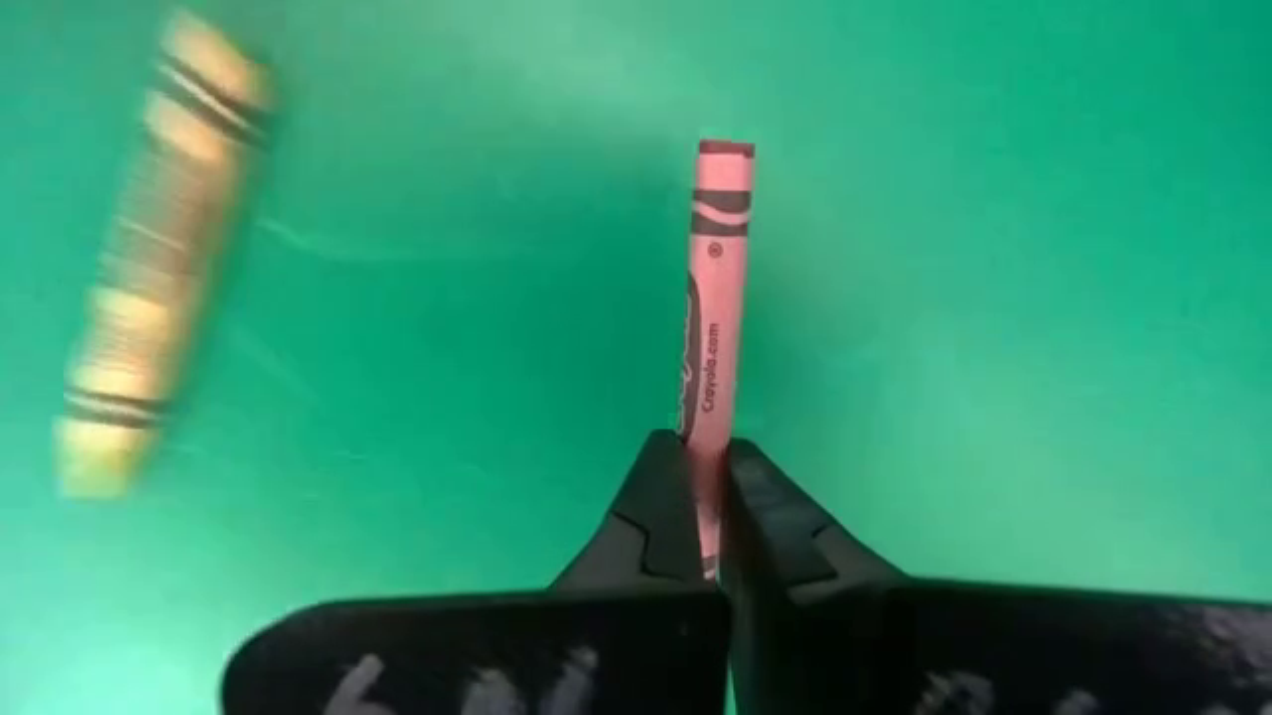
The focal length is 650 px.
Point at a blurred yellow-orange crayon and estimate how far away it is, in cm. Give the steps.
Location: (154, 251)
Edge pixels: (105, 247), (216, 278)
Size in the image = sqrt((216 - 105)^2 + (278 - 247)^2) = 115 px
True size: about 2.0 cm
Distance = focal length * true size / size in the image = 650 * 2.0 / 115 = 11.3 cm
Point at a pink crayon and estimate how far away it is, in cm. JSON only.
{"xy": [710, 298], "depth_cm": 9.3}
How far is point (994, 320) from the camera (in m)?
0.117
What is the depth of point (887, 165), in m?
0.111
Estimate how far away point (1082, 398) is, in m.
0.119
